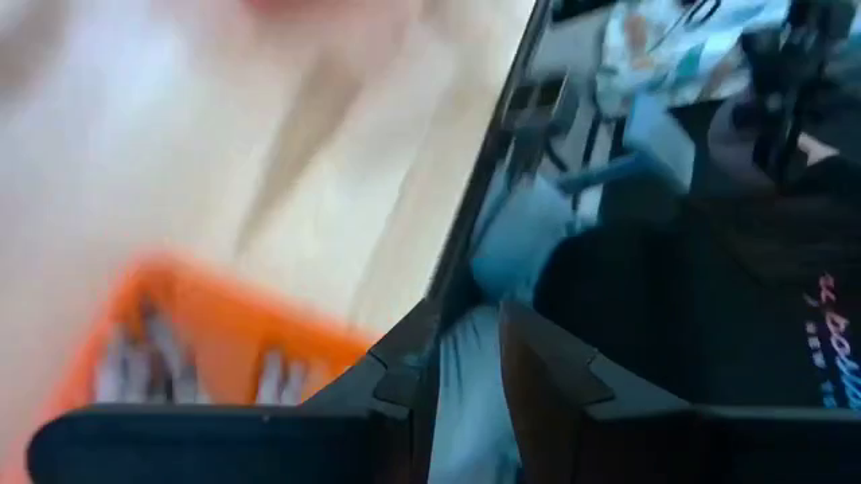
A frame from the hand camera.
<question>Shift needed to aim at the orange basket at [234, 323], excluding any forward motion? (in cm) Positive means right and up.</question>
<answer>(-10.0, -4.5)</answer>
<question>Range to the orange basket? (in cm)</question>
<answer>19.7</answer>
